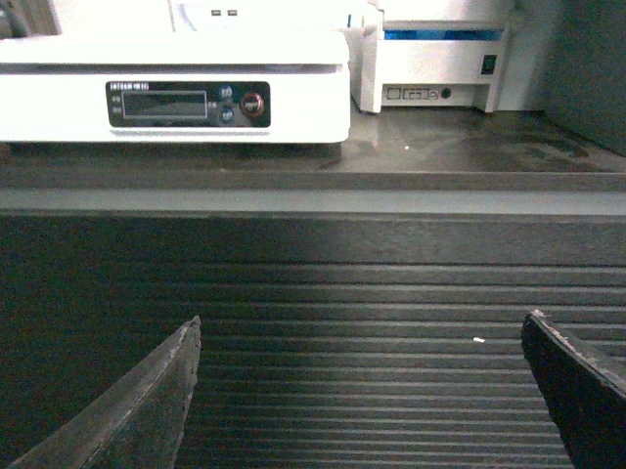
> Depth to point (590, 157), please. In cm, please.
35.9 centimetres.
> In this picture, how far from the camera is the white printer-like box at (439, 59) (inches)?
18.5 inches.
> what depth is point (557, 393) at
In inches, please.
3.3 inches.
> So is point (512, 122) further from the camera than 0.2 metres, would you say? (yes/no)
Yes.
